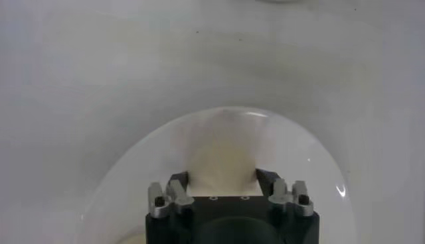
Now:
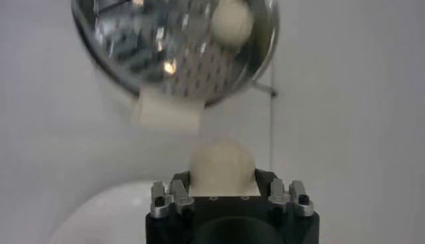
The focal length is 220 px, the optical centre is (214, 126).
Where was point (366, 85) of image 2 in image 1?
out of view
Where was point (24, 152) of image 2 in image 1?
[43, 60]
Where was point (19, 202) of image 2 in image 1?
[42, 147]
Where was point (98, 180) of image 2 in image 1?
[166, 118]
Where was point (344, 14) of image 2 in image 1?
out of view
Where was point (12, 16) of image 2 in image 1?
out of view
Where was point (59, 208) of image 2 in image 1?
[105, 161]
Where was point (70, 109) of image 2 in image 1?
out of view
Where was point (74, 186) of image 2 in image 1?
[127, 125]
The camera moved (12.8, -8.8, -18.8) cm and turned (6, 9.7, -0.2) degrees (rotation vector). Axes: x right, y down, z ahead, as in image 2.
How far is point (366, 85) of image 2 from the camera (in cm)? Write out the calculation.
In image 1: out of view, so can't triangulate
Depth by eye ≈ 45.8 cm
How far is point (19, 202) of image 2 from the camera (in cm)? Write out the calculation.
In image 1: (42, 147)
Lens distortion: small
Without the rotation = (42, 147) rotated by (-6, -9.7, 0.2) degrees = (-32, 176)
Parallax in x = -32 - 19 = -51 px
Pixels from centre = -32 - 214 = -246 px
Depth = (focal length * move right - pixels from centre * move ahead) / parallax = (220 * 12.8 - (-246) * (-18.8)) / (-51) = (2816 - 4624.8) / (-51) = -1808.8 / (-51) = 35.5 cm
